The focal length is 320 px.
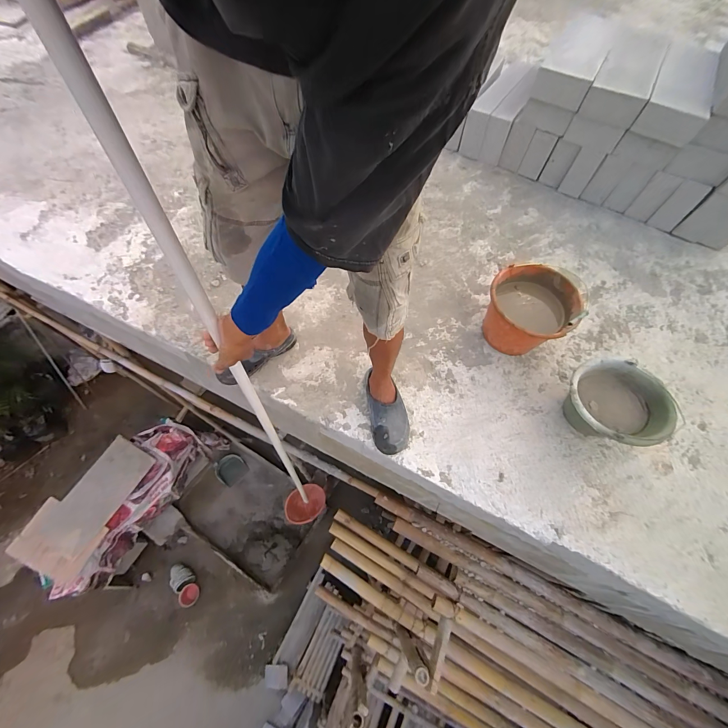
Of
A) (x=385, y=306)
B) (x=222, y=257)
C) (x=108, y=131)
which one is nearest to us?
(x=108, y=131)

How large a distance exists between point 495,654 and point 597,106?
2389 mm

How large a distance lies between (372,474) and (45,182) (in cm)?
179.0

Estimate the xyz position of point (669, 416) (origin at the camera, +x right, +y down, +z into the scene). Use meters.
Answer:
(0.808, 0.140, 0.862)

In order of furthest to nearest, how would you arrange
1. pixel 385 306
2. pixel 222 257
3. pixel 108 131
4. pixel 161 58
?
1. pixel 161 58
2. pixel 222 257
3. pixel 385 306
4. pixel 108 131

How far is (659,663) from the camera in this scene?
1211 mm

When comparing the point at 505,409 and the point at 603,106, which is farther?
the point at 603,106

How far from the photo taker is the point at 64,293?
45.49 inches

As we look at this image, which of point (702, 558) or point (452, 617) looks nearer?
point (702, 558)

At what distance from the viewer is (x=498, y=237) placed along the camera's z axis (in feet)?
4.44

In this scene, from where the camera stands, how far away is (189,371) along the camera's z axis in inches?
52.71

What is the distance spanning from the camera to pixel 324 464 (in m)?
2.10

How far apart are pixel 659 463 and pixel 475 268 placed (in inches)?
33.84

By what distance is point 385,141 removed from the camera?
0.716 ft

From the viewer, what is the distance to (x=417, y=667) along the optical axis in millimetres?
1253

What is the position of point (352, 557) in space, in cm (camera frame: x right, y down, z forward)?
(-6.2, 107.0, 180.1)

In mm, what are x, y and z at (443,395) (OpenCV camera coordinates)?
(256, 103, 1052)

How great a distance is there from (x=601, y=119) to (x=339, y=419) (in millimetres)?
1471

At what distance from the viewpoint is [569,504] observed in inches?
36.47

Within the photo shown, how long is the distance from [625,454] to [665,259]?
0.88 metres

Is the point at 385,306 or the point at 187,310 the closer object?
the point at 385,306

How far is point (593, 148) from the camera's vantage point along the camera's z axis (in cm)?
129.6

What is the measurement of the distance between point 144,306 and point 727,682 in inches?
99.29
